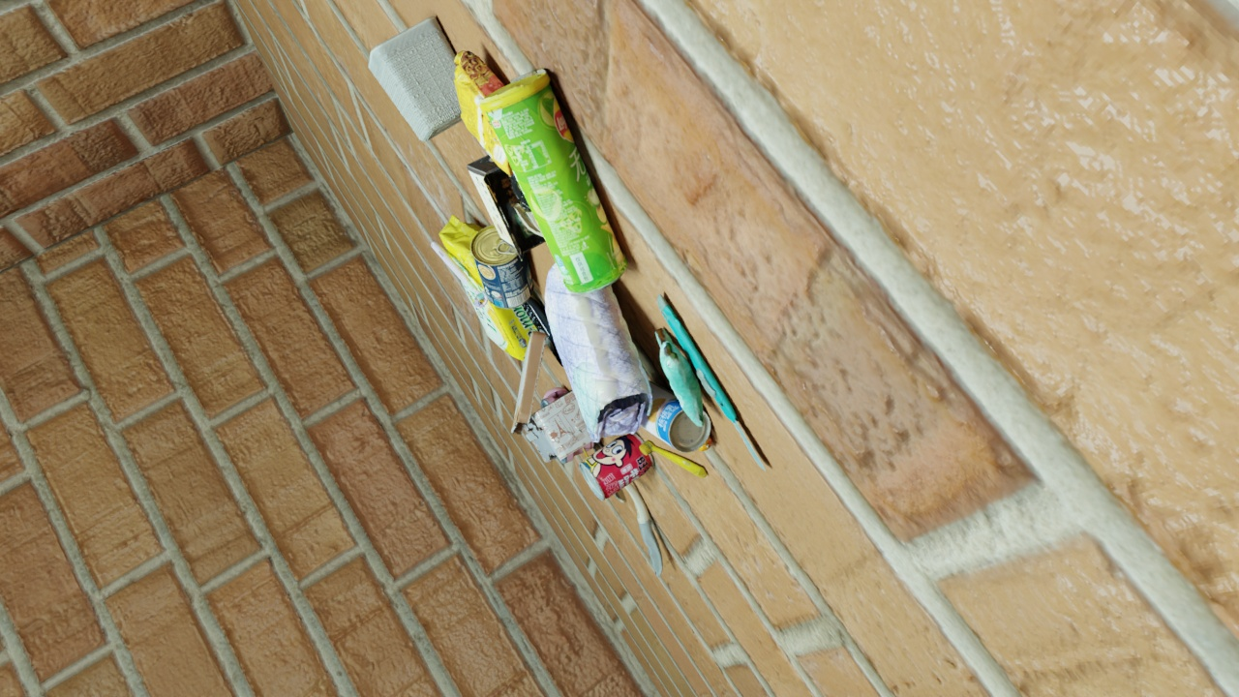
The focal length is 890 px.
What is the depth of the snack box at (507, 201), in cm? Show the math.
Edge pixels: (478, 159), (529, 251)
Physical size ≈ 13.4 cm
Size in the image = √((529 - 478)² + (251 - 159)²) = 105 px
Depth = focal length × physical size / size in the image = 890 × 13.4 / 105 = 113.6 cm
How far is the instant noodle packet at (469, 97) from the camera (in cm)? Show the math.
Edge pixels: (462, 51), (511, 174)
Physical size ≈ 15.1 cm
Size in the image = √((511 - 462)² + (174 - 51)²) = 132 px
Depth = focal length × physical size / size in the image = 890 × 15.1 / 132 = 101.8 cm
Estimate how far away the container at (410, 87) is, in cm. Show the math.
Edge pixels: (397, 35), (453, 126)
Physical size ≈ 13.2 cm
Size in the image = √((453 - 397)² + (126 - 35)²) = 107 px
Depth = focal length × physical size / size in the image = 890 × 13.2 / 107 = 109.8 cm
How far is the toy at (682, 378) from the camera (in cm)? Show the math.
Edge pixels: (659, 328), (704, 426)
Physical size ≈ 11.3 cm
Size in the image = √((704 - 659)² + (426 - 328)²) = 108 px
Depth = focal length × physical size / size in the image = 890 × 11.3 / 108 = 93.1 cm
